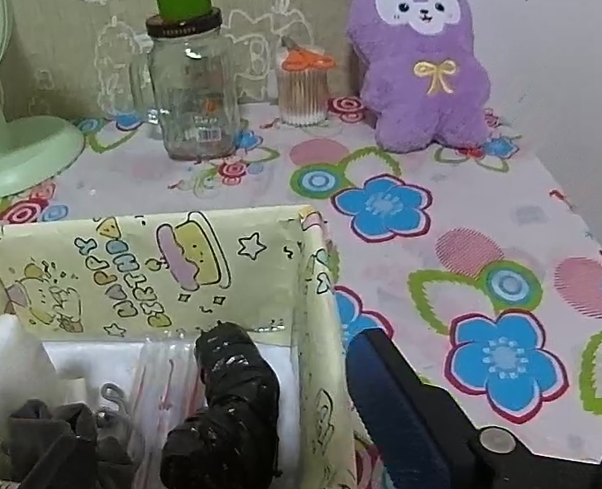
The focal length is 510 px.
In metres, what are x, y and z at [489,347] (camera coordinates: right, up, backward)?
(0.119, -0.064, -0.298)

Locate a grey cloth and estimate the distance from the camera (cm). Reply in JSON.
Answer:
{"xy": [46, 424], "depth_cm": 17.7}

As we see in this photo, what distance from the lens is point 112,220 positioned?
0.243 m

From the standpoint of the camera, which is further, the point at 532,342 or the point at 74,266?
the point at 532,342

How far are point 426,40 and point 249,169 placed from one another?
0.699ft

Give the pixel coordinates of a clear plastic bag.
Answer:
[162, 383]

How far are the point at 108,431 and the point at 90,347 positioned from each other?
3.53 inches

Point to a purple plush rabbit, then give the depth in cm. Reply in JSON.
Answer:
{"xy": [418, 52], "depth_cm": 45.5}

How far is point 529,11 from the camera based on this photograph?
552 mm

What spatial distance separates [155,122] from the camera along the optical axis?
22.38 inches

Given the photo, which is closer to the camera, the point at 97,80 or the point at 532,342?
the point at 532,342

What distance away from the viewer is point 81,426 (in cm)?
18.8

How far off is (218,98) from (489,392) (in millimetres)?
341

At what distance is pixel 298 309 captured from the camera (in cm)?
24.8

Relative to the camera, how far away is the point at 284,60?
481 mm

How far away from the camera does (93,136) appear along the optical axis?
0.546 m

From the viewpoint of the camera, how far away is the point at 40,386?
0.660 feet

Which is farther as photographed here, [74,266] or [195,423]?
[74,266]

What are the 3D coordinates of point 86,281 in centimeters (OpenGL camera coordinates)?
(-11.4, -2.1, -25.6)

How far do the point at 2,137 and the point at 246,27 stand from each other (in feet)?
1.009
